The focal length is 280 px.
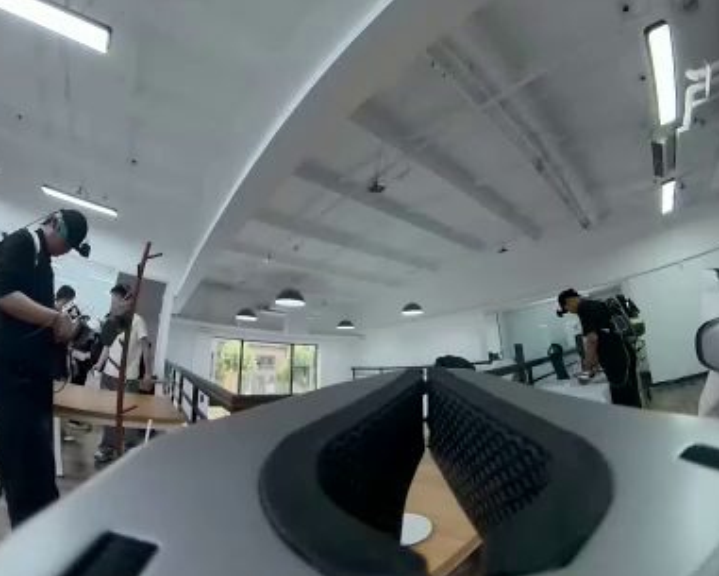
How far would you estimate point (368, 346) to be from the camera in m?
8.106

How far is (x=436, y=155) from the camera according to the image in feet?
10.922

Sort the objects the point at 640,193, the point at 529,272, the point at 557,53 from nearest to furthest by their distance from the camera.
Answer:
the point at 557,53 → the point at 640,193 → the point at 529,272

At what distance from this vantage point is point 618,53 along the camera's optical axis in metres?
1.330

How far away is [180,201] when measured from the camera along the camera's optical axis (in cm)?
477.0

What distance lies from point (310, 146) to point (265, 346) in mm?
7024

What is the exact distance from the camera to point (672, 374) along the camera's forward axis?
3.284m

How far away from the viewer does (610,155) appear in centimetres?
264.8

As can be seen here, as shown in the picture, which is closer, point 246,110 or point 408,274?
point 246,110

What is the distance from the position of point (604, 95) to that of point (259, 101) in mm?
3769

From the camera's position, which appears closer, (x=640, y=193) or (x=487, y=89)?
(x=487, y=89)

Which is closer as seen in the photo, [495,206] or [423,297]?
[495,206]

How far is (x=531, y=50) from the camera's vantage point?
1598 mm

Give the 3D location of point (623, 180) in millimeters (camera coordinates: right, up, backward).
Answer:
(4182, 1606, -3107)

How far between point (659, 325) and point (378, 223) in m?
5.760

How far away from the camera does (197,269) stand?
3.493m

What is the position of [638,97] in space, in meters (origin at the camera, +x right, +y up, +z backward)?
(2.907, 1.963, -1.668)

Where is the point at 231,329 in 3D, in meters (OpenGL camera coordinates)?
(-3.417, -1.149, -7.692)

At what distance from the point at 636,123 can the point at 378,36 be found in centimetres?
362.3

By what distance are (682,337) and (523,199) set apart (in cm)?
402.9

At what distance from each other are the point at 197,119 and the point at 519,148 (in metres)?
3.925

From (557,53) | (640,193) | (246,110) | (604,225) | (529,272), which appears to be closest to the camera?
(557,53)

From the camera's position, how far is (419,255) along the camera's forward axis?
22.660 feet
